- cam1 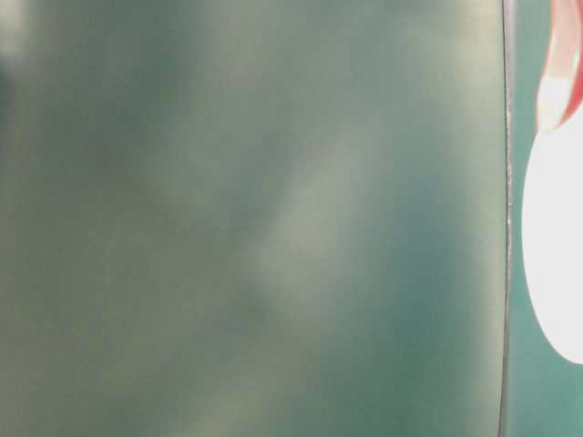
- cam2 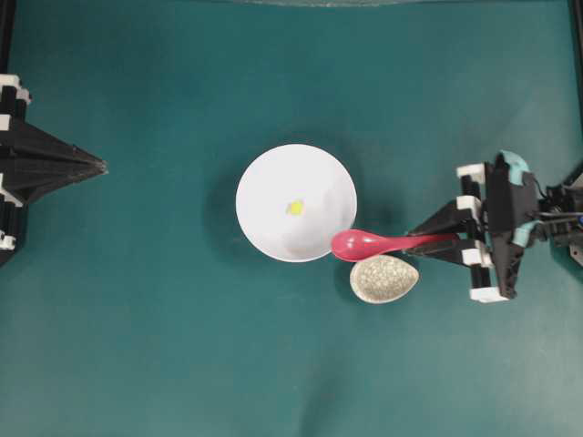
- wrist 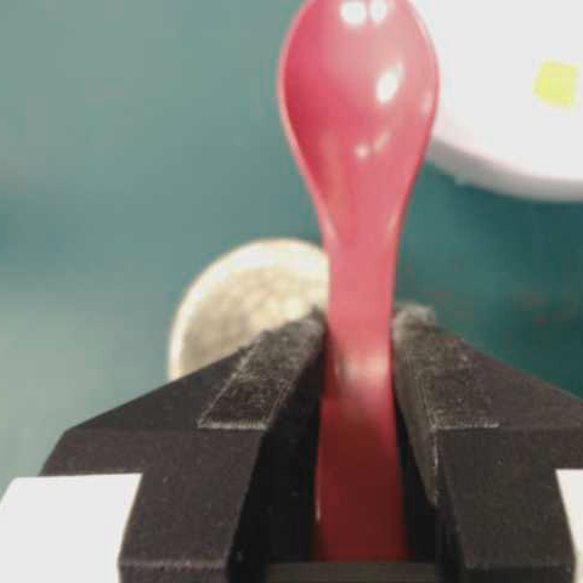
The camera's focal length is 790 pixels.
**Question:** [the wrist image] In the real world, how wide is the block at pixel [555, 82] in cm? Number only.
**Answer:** 1.4

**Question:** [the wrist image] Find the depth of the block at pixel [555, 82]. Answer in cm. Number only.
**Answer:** 27.5

